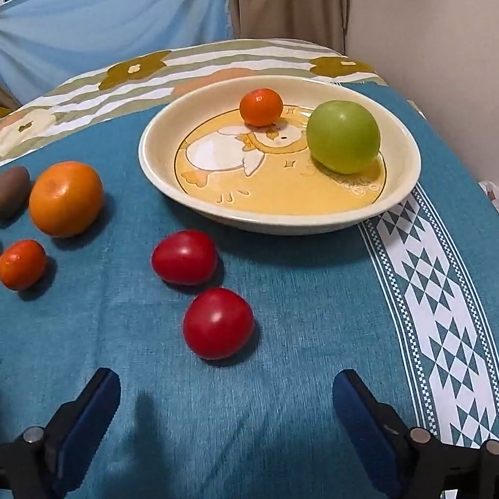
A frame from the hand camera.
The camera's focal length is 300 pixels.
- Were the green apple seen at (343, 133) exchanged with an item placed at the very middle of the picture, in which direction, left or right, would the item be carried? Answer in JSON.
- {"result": "right"}
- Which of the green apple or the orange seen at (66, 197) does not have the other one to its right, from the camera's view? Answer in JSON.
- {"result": "the green apple"}
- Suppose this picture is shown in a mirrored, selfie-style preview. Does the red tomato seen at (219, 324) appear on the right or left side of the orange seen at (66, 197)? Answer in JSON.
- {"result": "left"}
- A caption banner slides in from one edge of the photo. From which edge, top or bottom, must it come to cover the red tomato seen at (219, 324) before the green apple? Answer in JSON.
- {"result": "bottom"}
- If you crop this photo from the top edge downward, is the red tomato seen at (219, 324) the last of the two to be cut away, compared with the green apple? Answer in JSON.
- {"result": "yes"}
